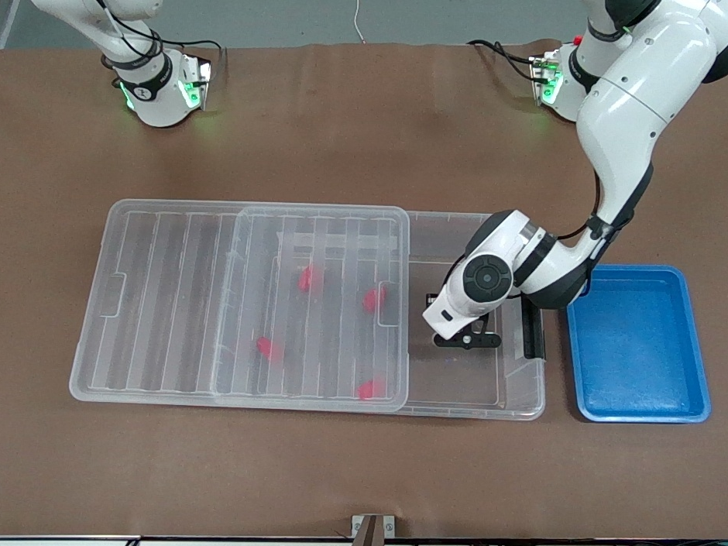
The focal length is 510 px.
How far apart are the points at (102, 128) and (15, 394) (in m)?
0.673
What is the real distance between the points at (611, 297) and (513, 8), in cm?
196.8
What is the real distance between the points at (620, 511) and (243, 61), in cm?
137.8
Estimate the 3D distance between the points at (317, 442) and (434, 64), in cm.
99.3
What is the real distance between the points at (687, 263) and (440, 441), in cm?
69.0
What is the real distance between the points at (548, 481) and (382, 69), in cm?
105.6
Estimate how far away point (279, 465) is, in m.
1.012
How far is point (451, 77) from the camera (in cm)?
134.3
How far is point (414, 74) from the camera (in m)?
1.338
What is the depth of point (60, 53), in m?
1.389
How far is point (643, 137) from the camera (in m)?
0.664
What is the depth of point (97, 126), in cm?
130.9
